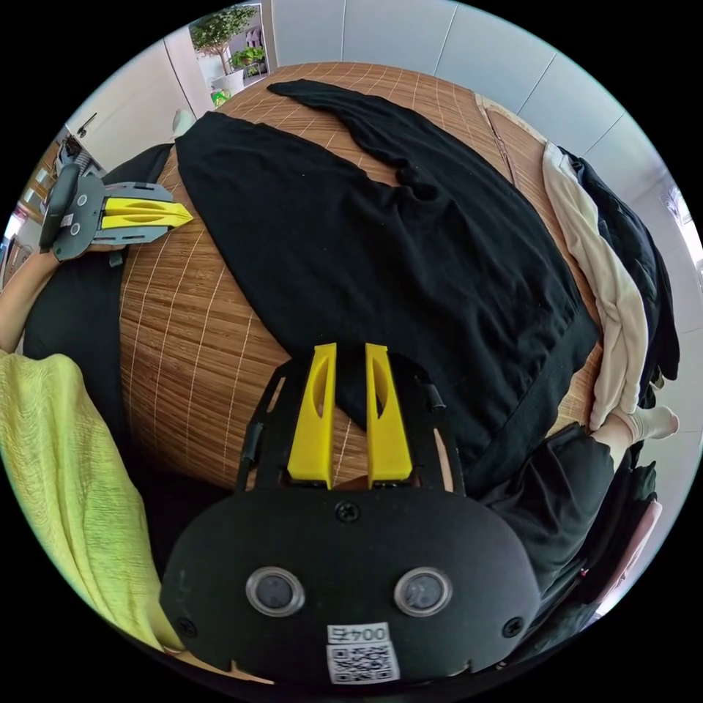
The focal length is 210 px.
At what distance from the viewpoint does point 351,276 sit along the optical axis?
0.758ft

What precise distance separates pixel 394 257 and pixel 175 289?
32.1cm

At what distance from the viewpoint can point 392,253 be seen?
8.99 inches

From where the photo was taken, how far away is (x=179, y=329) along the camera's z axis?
0.229 m

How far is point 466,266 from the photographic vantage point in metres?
0.234

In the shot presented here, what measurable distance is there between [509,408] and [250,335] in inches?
13.64

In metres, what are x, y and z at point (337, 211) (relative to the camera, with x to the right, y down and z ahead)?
(-0.021, -0.196, 0.234)

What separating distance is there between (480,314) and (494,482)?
0.241 meters

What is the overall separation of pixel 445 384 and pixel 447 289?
0.377 ft

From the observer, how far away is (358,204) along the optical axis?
9.18 inches

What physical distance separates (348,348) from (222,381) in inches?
6.49

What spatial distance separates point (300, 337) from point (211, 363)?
127mm

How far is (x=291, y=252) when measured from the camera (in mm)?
231

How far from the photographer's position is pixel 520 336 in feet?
0.727

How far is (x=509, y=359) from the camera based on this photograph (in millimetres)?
223

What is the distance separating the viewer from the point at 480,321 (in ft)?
0.748

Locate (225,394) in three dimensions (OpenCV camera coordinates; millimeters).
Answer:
(-163, 46, 228)

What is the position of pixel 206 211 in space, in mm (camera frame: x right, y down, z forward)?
(-243, -241, 233)
